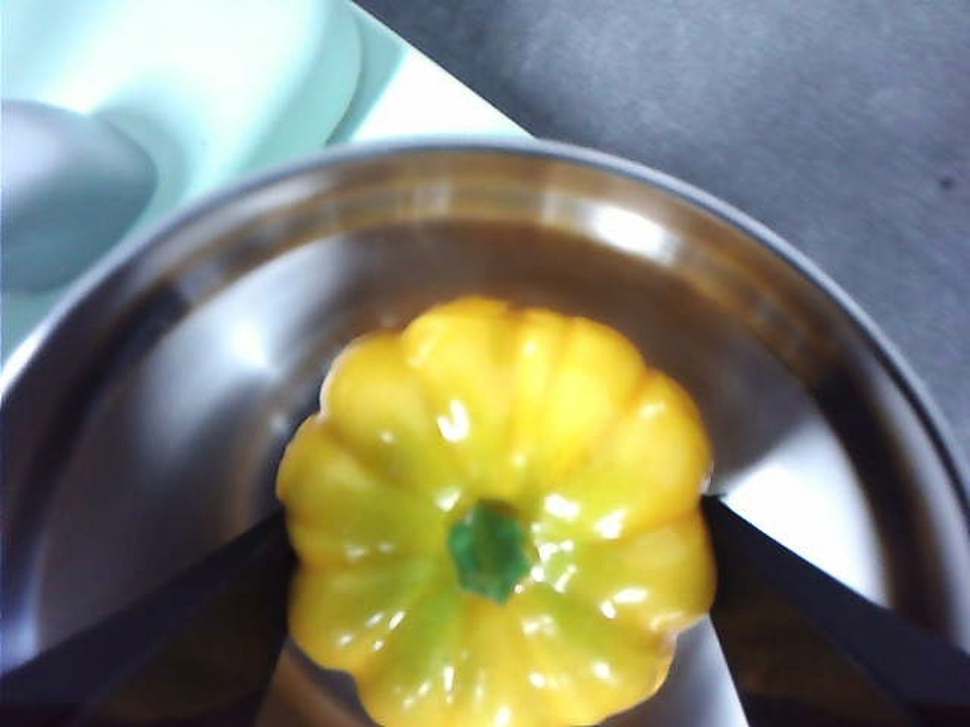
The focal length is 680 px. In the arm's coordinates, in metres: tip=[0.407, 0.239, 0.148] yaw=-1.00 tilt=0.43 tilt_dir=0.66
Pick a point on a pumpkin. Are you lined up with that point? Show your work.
Pumpkin: at (497, 506)
Going straight down, the gripper lands at: (502, 525)
Error right in the picture: about 0.000 m
Error up in the picture: about 0.007 m
Picture right, in the arm's axes = (cos(yaw), sin(yaw)) = (cos(-1.00), sin(-1.00)) = (0.540, -0.841)
Picture up, in the arm's axes = (-sin(yaw), cos(yaw)) = (0.841, 0.540)
Move = error right * picture right + error up * picture up = 0.000 * (0.540, -0.841) + 0.007 * (0.841, 0.540) = (0.006, 0.004) m
New position = tip + move = (0.407, 0.239) + (0.006, 0.004) = (0.413, 0.243) m
Distance to move = sqrt(0.006^2 + 0.004^2) = 0.007 m
Lined up (within 0.02 m)? 0.007 < 0.02, so yes
